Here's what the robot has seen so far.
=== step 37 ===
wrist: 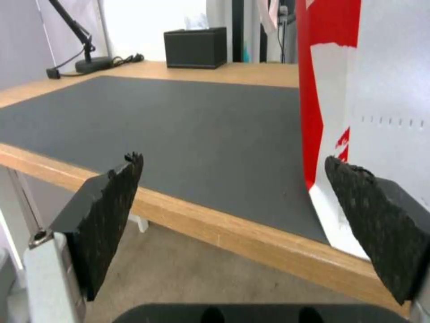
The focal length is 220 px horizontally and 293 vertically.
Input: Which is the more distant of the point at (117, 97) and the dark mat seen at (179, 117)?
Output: The point at (117, 97).
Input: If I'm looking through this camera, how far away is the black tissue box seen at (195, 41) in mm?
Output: 752 millimetres.
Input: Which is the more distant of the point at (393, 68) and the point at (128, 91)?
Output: The point at (128, 91).
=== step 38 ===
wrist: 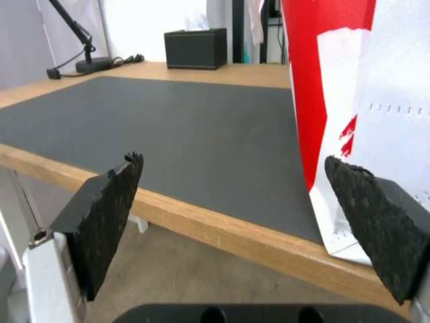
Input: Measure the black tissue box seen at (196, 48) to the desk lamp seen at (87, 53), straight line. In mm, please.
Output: 477 millimetres.
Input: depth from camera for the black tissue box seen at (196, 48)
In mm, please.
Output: 761 millimetres.
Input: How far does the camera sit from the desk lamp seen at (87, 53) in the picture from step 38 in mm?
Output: 891 millimetres.
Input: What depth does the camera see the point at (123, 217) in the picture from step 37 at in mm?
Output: 104 millimetres.
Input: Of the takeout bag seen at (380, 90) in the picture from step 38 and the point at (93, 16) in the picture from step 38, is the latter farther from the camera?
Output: Yes.
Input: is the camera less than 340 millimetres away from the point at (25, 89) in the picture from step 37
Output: No.
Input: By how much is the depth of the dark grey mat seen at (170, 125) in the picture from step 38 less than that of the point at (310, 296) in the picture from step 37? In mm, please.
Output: 574 millimetres.
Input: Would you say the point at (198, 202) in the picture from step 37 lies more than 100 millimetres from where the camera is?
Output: Yes.
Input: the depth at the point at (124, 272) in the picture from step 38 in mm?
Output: 1217 millimetres.
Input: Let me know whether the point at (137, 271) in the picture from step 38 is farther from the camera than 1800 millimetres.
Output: No.
